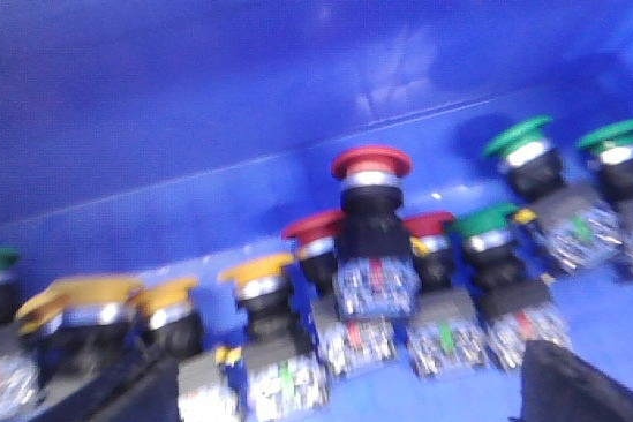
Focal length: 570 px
If we want the gripper closer to the dark red-capped button seen at 362,158, do we nudge it right or left?
A) right
B) left
A

would the gripper's fingertips end up beyond the red button seen at 319,225 after going 8 centimetres forward?
A) Yes
B) No
B

To be placed on the red button seen at 319,225, does the dark red-capped button seen at 362,158 have to go down or up in the frame?
A) down
B) up
A

Would moving the gripper ahead by 7 centimetres carry its fingertips past the dark red-capped button seen at 362,158?
A) No
B) Yes
A

